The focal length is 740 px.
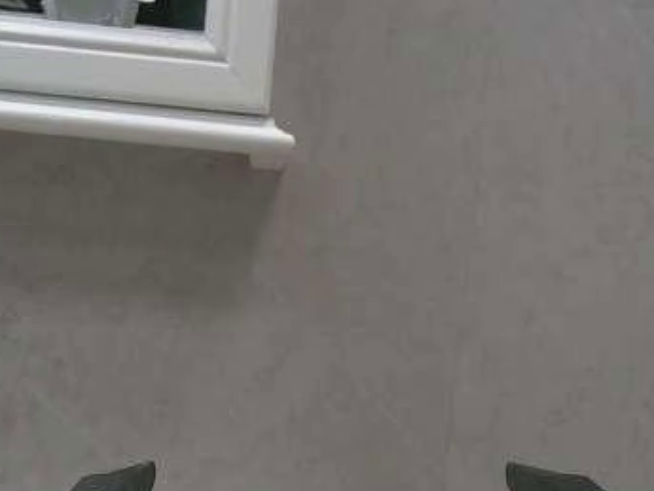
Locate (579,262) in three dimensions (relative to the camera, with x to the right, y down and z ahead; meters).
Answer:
(0.218, 0.016, 0.658)

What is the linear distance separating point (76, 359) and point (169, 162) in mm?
184

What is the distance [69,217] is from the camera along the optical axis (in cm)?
61.1

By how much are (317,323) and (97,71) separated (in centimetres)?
27.0

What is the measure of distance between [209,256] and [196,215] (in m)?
0.036

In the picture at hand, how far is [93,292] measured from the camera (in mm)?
615

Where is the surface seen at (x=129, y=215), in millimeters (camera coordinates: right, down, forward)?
(-164, -25, 616)

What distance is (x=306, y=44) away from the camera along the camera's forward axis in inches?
24.63

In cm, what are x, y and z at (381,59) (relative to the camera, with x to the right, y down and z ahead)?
(4.4, -15.3, 63.3)

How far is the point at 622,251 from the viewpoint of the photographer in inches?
26.01

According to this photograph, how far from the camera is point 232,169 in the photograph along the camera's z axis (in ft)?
2.043

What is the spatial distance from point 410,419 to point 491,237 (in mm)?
174

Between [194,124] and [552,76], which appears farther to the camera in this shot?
[552,76]

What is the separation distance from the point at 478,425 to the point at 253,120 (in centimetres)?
33.8

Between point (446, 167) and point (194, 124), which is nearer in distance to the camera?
point (194, 124)

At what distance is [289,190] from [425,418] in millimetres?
232

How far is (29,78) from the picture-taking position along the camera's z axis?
50.1 centimetres

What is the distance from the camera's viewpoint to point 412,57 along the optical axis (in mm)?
636

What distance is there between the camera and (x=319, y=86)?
2.061ft

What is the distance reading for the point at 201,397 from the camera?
630 mm
